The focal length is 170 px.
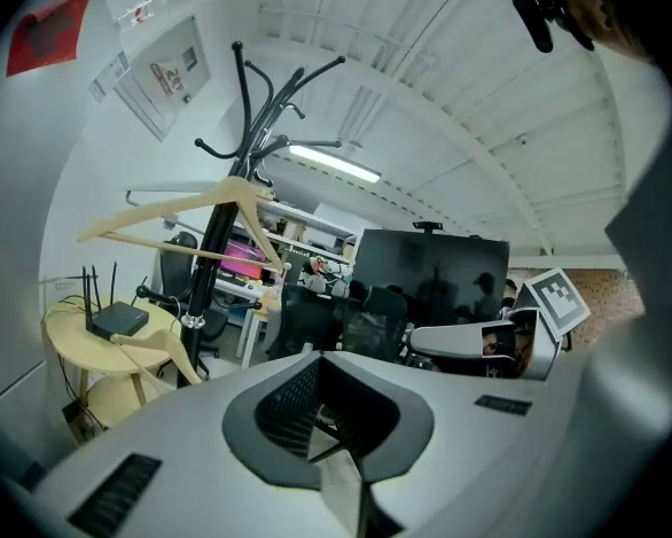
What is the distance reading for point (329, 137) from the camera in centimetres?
197.7

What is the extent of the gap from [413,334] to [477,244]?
1310 millimetres

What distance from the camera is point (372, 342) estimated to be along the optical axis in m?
1.11

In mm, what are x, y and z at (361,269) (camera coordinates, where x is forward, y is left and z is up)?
(1636, -245, 0)

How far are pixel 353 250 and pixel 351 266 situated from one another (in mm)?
235

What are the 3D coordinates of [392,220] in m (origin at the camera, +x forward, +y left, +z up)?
(3.345, -1.152, 0.964)

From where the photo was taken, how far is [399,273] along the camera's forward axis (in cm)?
139.8

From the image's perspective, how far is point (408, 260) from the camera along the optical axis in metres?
1.37

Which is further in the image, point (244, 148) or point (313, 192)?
point (313, 192)

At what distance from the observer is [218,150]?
1.38 meters

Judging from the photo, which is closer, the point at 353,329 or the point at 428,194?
the point at 353,329

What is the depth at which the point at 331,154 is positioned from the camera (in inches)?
69.92

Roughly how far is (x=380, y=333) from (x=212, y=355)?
1.63 meters

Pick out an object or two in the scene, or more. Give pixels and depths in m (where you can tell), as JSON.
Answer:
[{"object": "paper notice", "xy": [168, 76]}, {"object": "dark monitor", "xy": [430, 272], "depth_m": 1.243}, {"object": "red sign", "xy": [51, 31]}, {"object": "black router", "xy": [116, 319]}]

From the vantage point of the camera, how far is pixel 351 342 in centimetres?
106.4

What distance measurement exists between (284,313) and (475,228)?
158.02 inches

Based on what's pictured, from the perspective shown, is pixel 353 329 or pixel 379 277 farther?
pixel 379 277

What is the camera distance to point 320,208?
11.489 feet
